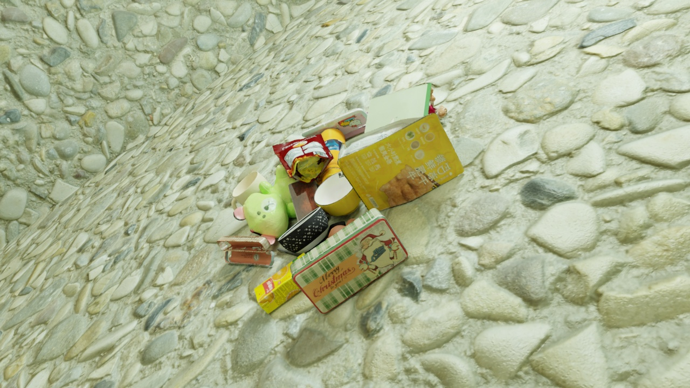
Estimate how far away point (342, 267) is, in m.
0.90
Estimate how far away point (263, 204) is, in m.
1.21
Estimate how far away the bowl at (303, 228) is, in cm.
110.0
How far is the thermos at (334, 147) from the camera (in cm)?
130.6
